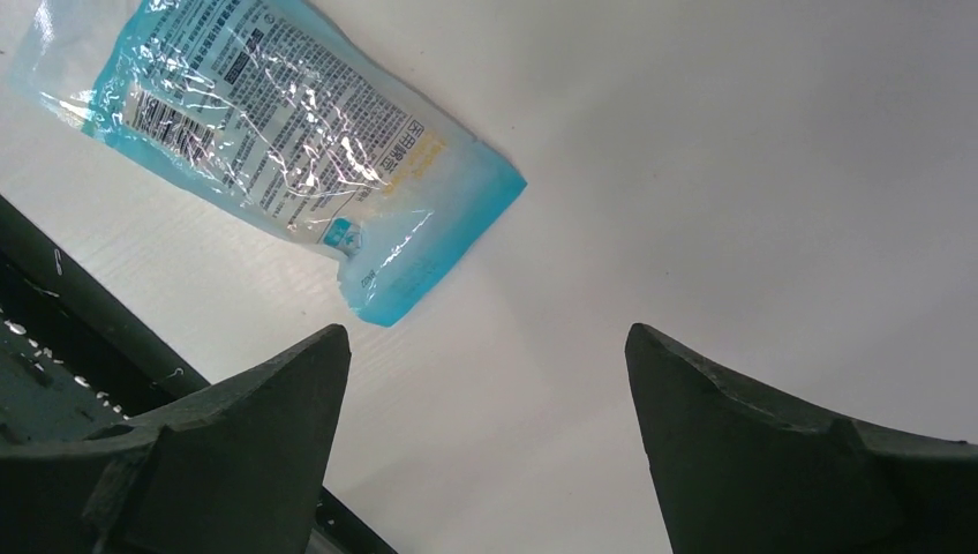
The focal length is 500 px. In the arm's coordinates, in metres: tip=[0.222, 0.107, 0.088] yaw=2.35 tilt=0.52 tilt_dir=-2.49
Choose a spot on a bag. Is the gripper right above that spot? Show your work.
Bag: at (225, 87)
Going straight down, the gripper lands at: (474, 248)
Offset right in the picture ≈ -0.090 m
Offset up in the picture ≈ 0.069 m
Picture right, in the arm's axes = (cos(yaw), sin(yaw)) = (cos(2.35), sin(2.35)) = (-0.703, 0.711)
Picture up, in the arm's axes = (-sin(yaw), cos(yaw)) = (-0.711, -0.703)
Move = offset right × picture right + offset up × picture up = -0.090 × (-0.703, 0.711) + 0.069 × (-0.711, -0.703) = (0.014, -0.112) m
Goal = tip + move = (0.222, 0.107) + (0.014, -0.112) = (0.236, -0.005) m
Length of the move = √(0.014² + (-0.112)²) = 0.113 m
Lined up (within 0.02 m)? 0.113 ≥ 0.02, so no
